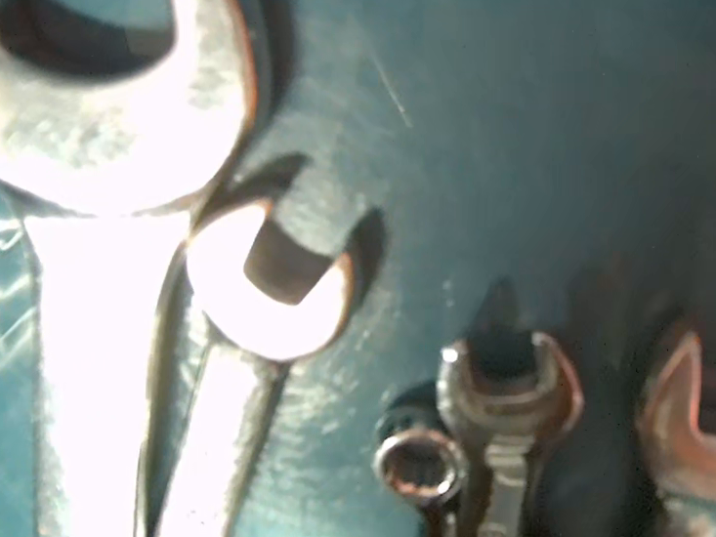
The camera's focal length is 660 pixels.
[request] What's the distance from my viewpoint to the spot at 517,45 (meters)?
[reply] Around 0.068 meters.
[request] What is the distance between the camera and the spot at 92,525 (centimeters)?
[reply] 10.4 centimeters, roughly.
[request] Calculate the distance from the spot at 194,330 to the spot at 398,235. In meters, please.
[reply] They're about 0.030 meters apart.
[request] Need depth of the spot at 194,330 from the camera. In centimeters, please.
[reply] 9.1 centimeters or so.
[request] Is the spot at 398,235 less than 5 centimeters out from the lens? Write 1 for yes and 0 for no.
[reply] 0
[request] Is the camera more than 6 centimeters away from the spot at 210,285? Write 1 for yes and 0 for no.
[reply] 1
